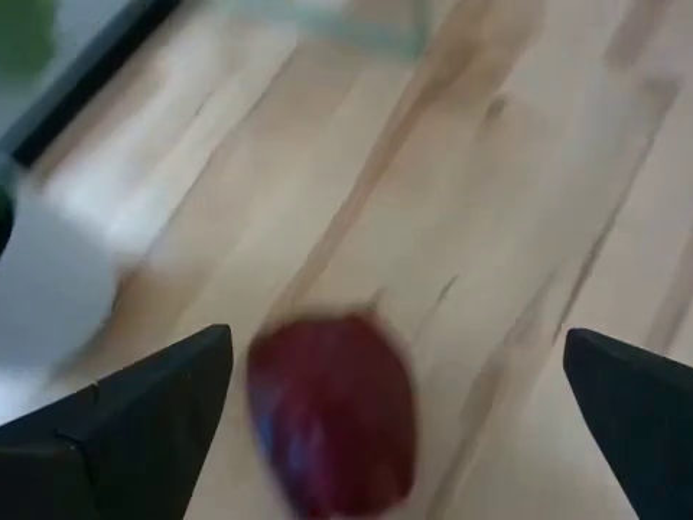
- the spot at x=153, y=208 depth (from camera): 29.8 centimetres
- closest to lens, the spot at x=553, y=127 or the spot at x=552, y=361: the spot at x=552, y=361
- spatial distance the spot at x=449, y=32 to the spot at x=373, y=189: 12.6 centimetres
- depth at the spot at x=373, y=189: 26.7 centimetres
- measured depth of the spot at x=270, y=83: 32.1 centimetres
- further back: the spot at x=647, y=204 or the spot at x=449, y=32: the spot at x=449, y=32
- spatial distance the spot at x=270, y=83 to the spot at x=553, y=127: 18.5 centimetres
